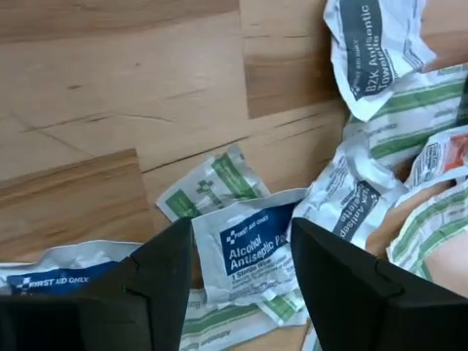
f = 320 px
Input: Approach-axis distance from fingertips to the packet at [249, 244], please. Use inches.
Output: 0.4 inches ahead.
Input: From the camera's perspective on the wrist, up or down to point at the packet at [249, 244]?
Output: Shift down, then it points at the packet at [249, 244].
